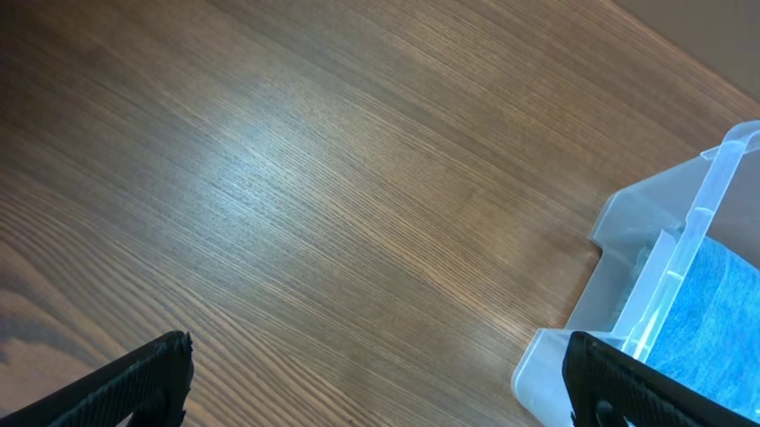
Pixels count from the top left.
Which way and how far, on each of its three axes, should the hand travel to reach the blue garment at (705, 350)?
0.264 m right / 0.163 m down / 0.159 m forward

